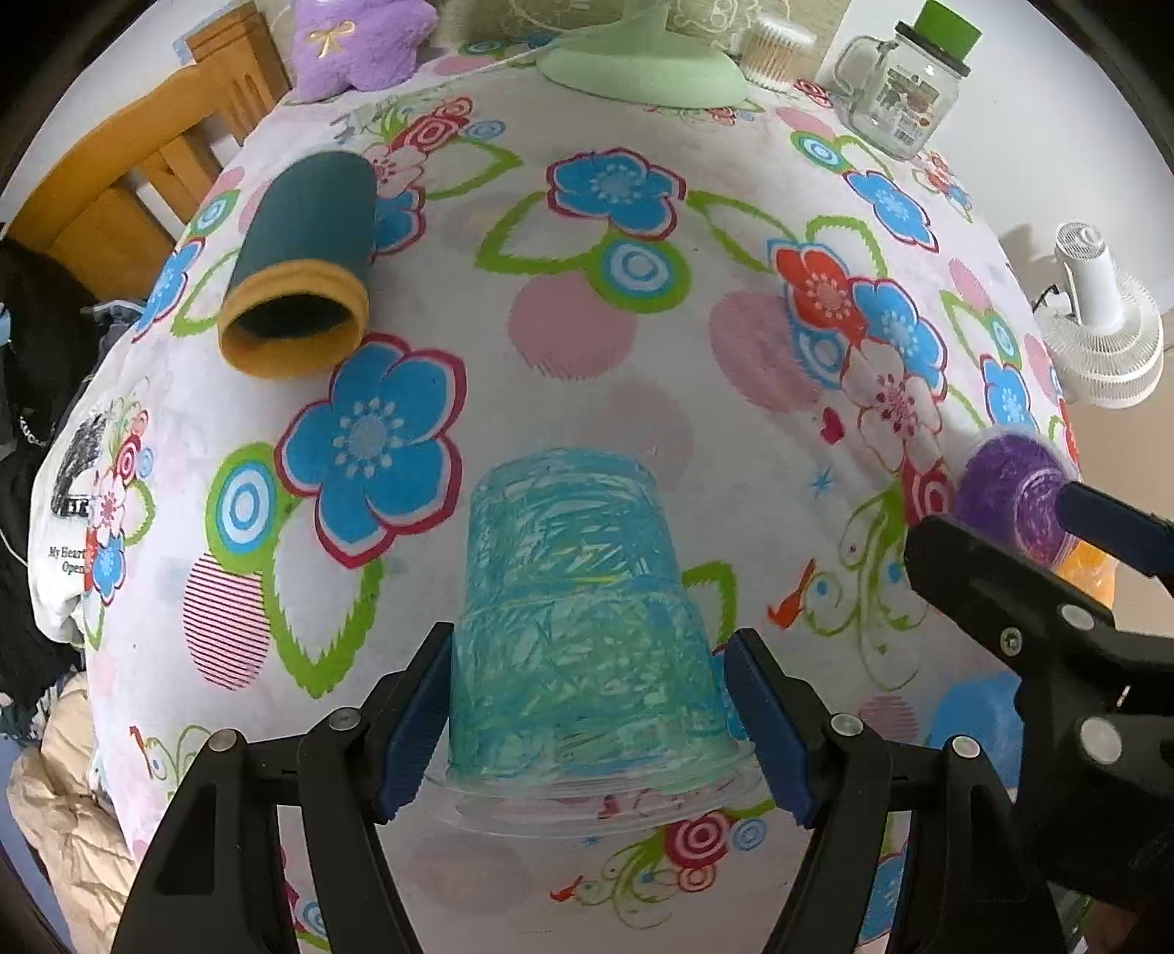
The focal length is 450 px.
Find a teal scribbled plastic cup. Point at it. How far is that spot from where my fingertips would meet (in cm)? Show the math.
Where the fingertips would meet: pixel (590, 629), depth ≈ 13.1 cm
Teal scribbled plastic cup: pixel (579, 630), depth ≈ 7.9 cm
Forward = object depth − fingertip depth = 7.9 − 13.1 = -5.2 cm
Right of the fingertips ≈ -0.2 cm
Down from the fingertips ≈ -1.3 cm
Distance = √(forward² + right² + down²) = √((-5.2)² + (-0.2)² + (-1.3)²) = 5.4 cm
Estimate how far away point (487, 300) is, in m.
0.18
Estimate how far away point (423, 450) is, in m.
0.16
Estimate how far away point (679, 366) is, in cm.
17.7
